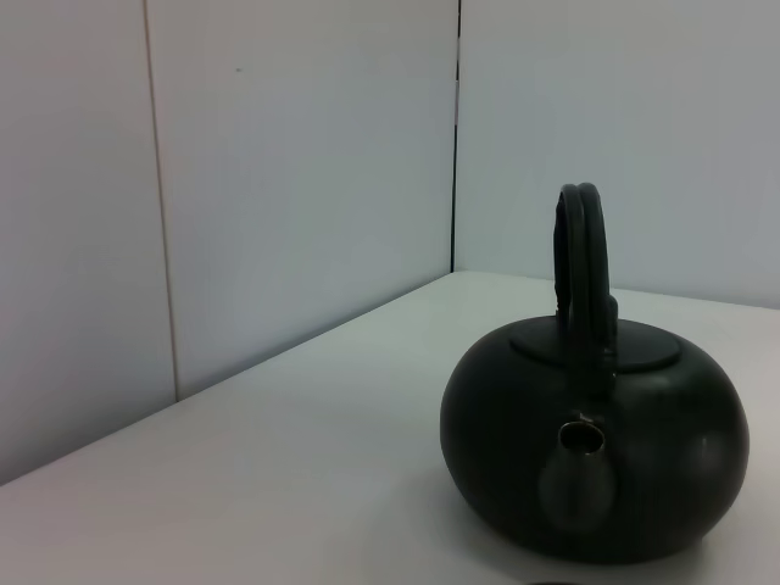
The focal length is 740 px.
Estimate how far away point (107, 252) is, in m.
0.44
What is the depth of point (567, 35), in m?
0.72
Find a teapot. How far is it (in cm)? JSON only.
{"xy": [545, 468], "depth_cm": 28.8}
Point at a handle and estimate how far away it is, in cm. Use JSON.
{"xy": [586, 305], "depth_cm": 29.2}
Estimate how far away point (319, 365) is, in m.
0.56
